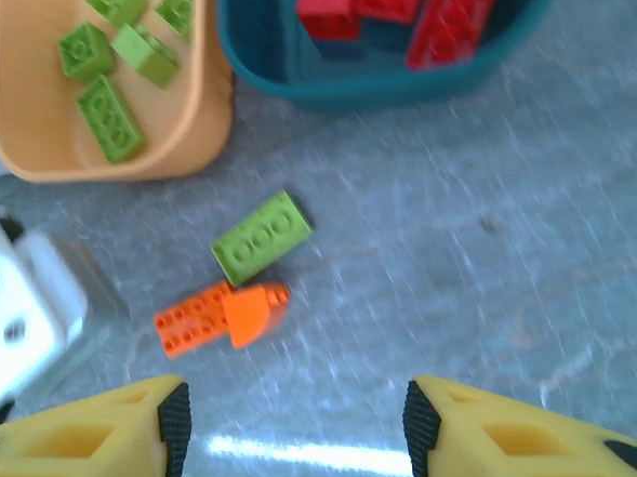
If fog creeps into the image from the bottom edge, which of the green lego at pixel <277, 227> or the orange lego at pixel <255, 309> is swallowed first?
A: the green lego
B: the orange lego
B: the orange lego

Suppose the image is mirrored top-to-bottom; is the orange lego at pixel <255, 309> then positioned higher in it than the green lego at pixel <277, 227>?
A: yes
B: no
A: yes

